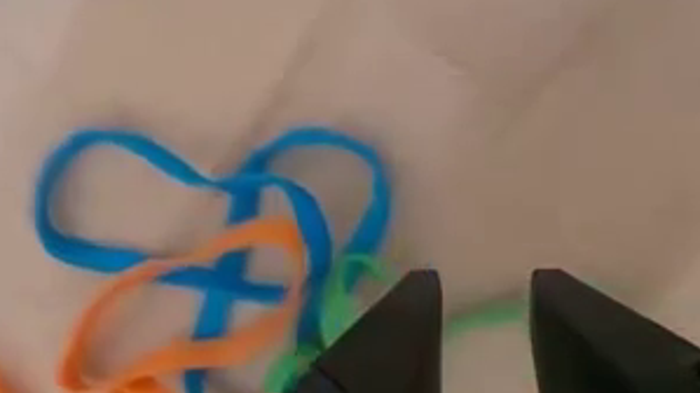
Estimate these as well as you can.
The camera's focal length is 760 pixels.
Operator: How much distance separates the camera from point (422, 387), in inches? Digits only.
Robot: 2.9
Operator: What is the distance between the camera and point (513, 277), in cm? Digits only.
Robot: 15.8
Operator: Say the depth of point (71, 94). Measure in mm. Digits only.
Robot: 180
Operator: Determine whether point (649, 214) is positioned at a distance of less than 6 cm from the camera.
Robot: No
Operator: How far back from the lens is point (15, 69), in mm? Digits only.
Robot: 183
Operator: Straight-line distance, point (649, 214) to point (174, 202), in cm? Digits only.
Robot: 10.4
